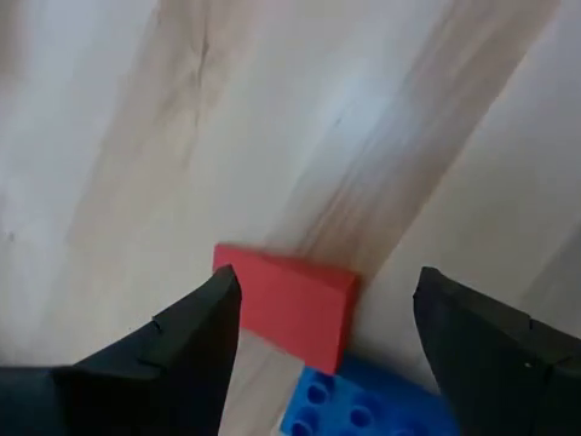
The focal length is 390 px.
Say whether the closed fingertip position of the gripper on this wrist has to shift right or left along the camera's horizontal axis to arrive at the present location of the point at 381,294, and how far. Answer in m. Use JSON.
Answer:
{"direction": "right", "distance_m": 0.023}

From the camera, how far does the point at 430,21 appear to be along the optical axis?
0.126 meters

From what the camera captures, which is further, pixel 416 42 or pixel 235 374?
pixel 235 374

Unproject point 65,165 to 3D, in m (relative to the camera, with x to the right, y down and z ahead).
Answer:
(-0.102, -0.024, 0.176)

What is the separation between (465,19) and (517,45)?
18 millimetres

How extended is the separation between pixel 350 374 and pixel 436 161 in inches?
3.09

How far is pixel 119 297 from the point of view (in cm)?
17.7

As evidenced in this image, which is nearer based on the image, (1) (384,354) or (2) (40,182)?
(1) (384,354)

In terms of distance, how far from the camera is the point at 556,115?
0.390 ft

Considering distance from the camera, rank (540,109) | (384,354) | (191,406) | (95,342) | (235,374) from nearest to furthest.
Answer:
(191,406)
(540,109)
(384,354)
(235,374)
(95,342)

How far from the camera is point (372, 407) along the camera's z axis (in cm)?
12.7

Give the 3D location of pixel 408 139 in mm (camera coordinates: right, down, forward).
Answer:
(40, -26, 132)

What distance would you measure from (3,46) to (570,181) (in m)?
0.236

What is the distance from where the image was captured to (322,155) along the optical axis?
0.464ft

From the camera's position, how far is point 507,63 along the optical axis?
0.121 m

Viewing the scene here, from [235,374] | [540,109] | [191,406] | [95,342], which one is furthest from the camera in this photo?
[95,342]

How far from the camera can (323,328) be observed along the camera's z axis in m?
0.129

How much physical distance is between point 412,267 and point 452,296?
0.172 feet

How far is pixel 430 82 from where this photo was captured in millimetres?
128

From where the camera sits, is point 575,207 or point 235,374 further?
point 235,374

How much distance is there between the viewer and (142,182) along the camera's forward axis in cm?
16.6

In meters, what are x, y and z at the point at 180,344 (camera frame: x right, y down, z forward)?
(-0.018, 0.021, 0.064)

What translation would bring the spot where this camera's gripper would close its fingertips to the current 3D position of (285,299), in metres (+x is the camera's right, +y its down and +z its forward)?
(-0.012, 0.009, 0.028)

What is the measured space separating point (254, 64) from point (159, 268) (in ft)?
0.304

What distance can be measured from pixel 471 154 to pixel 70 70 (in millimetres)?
166

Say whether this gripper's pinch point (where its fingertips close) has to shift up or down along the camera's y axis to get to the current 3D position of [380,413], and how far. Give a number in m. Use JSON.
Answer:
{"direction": "down", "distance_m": 0.043}

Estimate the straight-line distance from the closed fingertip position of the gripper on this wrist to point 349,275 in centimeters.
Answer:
3.3
